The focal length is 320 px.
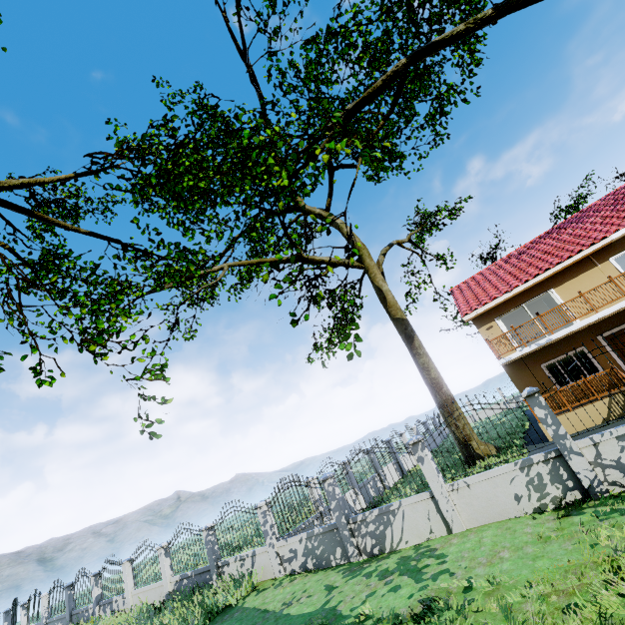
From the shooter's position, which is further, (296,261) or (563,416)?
(296,261)

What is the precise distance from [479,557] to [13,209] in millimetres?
13665

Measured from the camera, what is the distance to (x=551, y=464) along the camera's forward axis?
7278 millimetres

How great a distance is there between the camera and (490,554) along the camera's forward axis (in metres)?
6.07

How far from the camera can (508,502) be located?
761 centimetres

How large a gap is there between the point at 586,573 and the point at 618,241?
54.4 feet

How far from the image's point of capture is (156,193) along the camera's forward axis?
11466 millimetres

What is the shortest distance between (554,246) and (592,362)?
6627 mm

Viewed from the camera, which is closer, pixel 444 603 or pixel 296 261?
pixel 444 603

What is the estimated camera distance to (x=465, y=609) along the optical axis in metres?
4.82

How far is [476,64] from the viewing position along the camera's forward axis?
9.19 meters

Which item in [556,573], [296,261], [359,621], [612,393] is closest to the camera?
[556,573]

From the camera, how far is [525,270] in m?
17.3

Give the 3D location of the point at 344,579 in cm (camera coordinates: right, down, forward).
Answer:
(82, 672, 800)

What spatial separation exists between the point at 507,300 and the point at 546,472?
38.9 ft

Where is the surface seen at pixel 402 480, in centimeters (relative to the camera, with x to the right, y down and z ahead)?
(547, 1018, 1927)

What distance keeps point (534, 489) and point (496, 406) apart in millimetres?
29108

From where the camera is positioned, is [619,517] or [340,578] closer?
[619,517]

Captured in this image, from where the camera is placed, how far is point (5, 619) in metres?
21.9

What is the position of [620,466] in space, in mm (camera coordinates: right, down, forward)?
(6473, 3238, 6656)

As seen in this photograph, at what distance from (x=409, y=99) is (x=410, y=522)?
14.7m

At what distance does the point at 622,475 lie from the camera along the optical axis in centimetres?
662

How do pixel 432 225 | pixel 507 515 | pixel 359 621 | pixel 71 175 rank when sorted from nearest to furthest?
pixel 359 621
pixel 507 515
pixel 71 175
pixel 432 225
